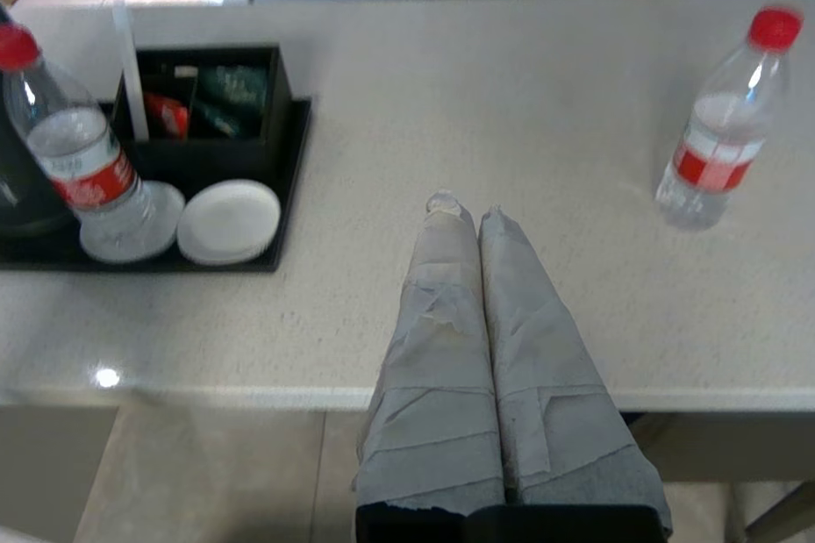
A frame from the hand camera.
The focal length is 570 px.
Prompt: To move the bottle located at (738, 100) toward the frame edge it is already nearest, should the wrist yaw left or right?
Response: Left

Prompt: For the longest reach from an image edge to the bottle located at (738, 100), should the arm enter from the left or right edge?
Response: Left

